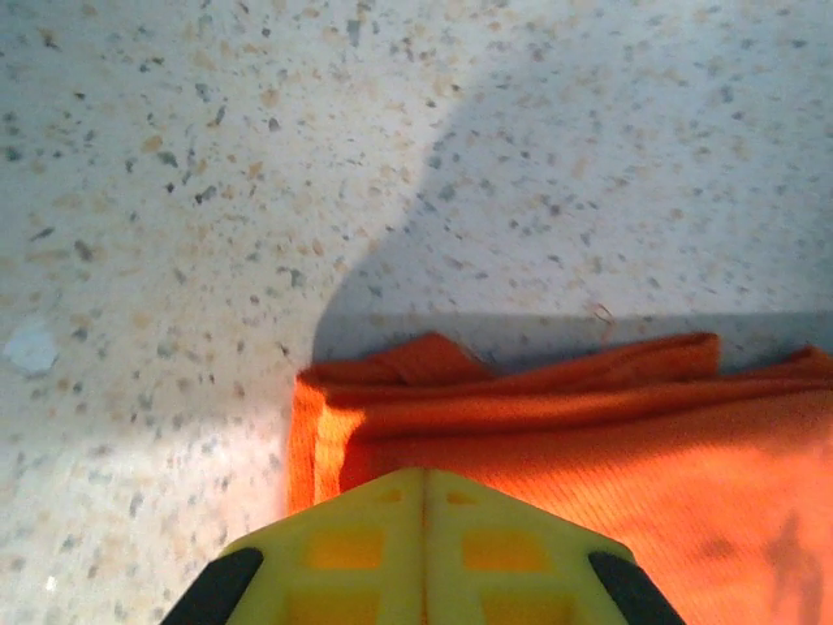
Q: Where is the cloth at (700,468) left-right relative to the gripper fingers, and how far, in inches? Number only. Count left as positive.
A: -2.7
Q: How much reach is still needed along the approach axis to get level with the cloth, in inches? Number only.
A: 1.1
